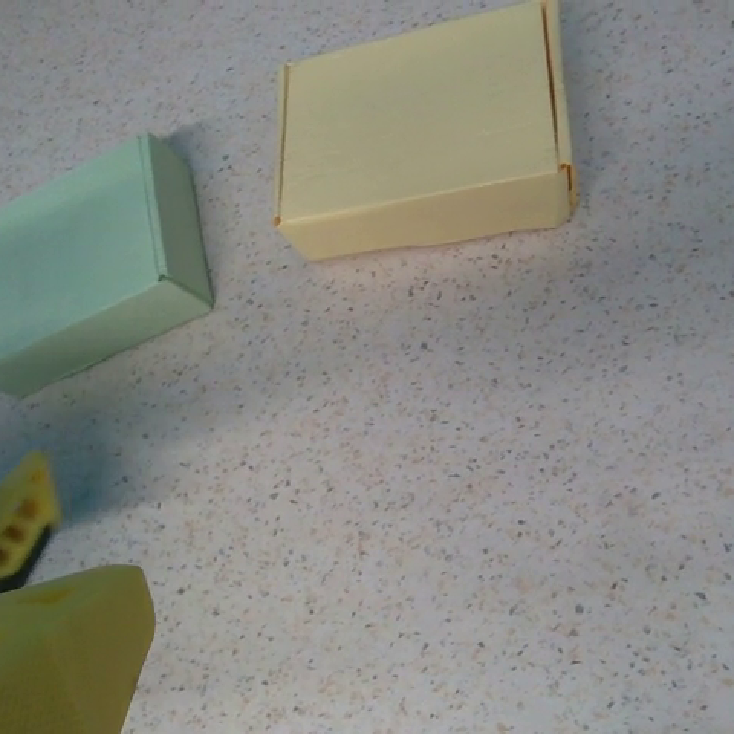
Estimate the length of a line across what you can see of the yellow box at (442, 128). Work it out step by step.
Real size: about 14.8 cm
Endpoints: (278, 152), (566, 111)
Size in pixels = sqrt((566 - 278)^2 + (152 - 111)^2) = 291 px
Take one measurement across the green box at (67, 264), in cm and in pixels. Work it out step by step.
Real size: about 11.1 cm
Endpoints: (34, 191), (110, 356)
Size in pixels = sqrt((110 - 34)^2 + (356 - 191)^2) = 182 px
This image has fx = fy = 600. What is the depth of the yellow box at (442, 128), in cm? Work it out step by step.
Depth = focal length * real size / size in pixels = 600 * 14.8 / 291 = 30.5 cm
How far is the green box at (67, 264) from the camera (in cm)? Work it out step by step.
Depth = focal length * real size / size in pixels = 600 * 11.1 / 182 = 36.6 cm
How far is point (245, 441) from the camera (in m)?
0.33
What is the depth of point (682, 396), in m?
0.27
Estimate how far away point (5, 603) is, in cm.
7.7
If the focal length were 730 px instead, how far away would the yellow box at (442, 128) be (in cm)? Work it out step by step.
Depth = focal length * real size / size in pixels = 730 * 14.8 / 291 = 37.1 cm
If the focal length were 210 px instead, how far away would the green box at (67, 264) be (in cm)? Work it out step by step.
Depth = focal length * real size / size in pixels = 210 * 11.1 / 182 = 12.8 cm
